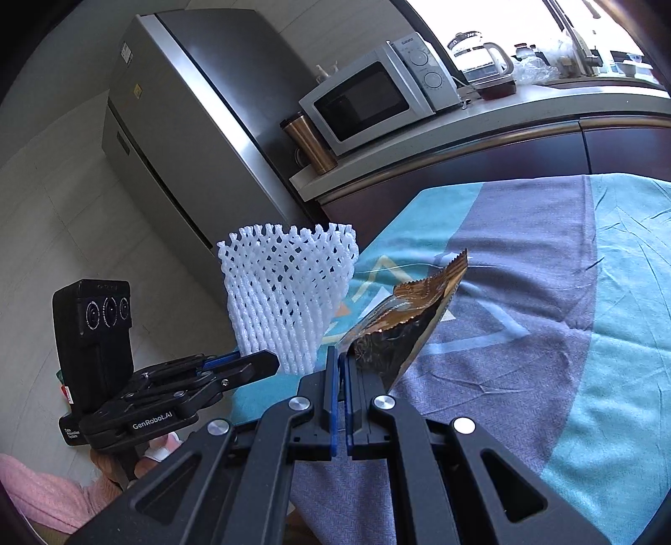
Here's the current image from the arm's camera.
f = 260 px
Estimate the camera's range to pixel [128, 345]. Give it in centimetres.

approximately 16cm

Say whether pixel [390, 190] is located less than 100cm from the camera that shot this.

yes

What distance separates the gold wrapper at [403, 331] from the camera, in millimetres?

approximately 107mm

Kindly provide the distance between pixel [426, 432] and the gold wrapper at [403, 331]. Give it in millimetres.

approximately 49mm

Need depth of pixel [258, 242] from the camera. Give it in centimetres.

approximately 19cm

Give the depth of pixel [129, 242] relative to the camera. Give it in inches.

approximately 42in

